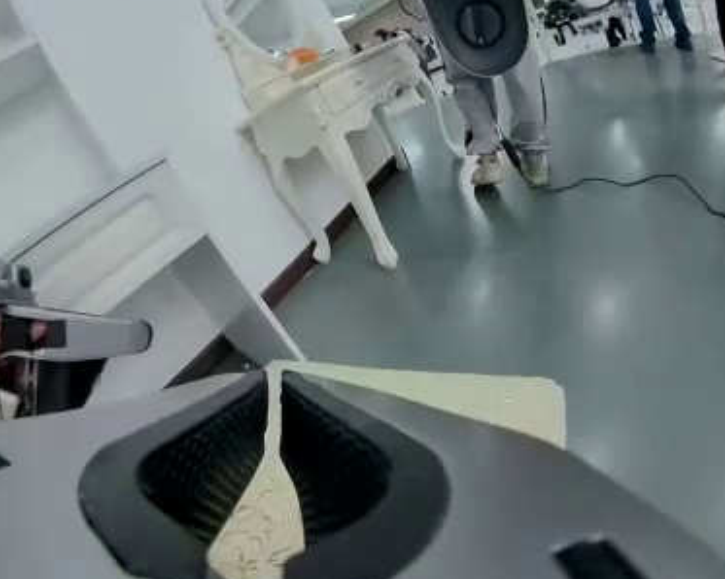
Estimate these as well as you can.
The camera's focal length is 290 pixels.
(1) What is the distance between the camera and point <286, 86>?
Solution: Approximately 1016 millimetres.
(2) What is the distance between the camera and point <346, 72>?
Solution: Approximately 893 millimetres.
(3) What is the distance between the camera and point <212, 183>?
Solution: Approximately 962 millimetres.
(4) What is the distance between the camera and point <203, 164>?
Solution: Approximately 917 millimetres.
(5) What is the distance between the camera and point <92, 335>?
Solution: Approximately 149 millimetres.
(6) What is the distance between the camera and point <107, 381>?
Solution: Approximately 766 millimetres.
